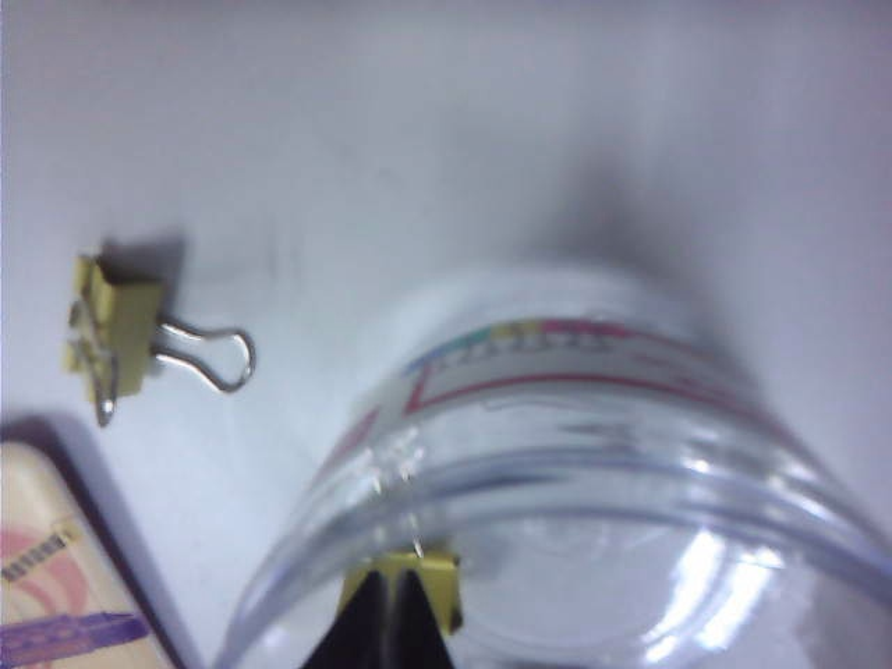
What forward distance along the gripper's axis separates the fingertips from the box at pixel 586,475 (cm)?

2.3 centimeters

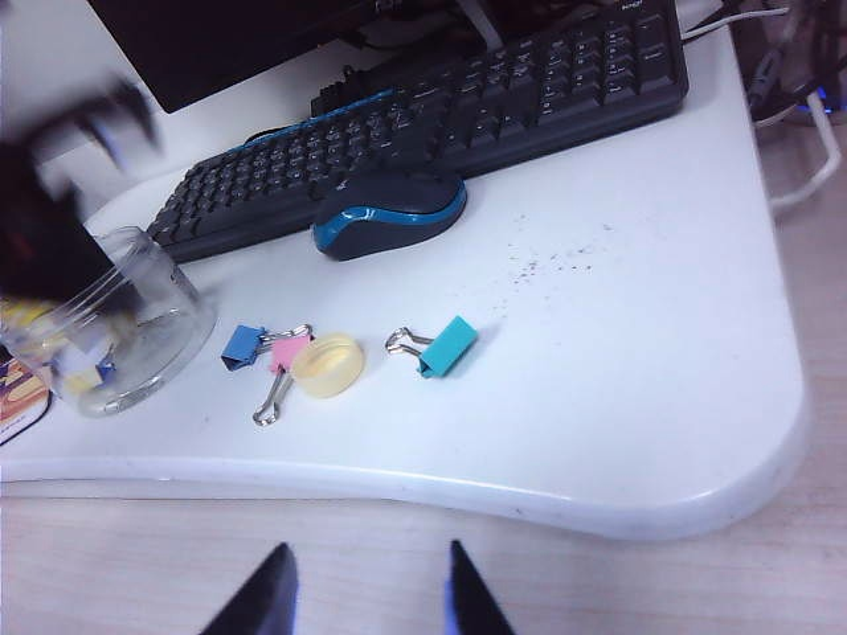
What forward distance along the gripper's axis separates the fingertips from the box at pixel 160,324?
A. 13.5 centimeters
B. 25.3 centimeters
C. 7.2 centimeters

B

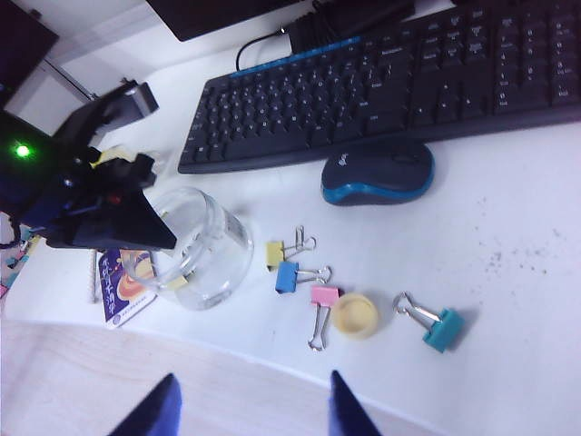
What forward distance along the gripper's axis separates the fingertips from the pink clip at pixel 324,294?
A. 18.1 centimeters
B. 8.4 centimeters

A

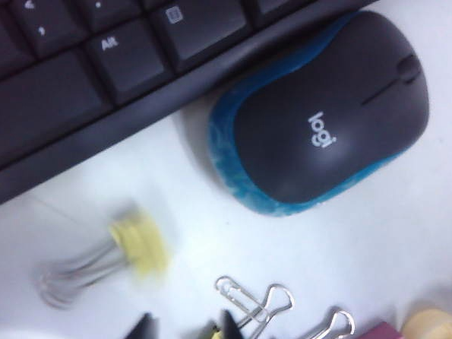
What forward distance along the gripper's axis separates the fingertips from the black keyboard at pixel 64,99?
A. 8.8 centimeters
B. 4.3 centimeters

B

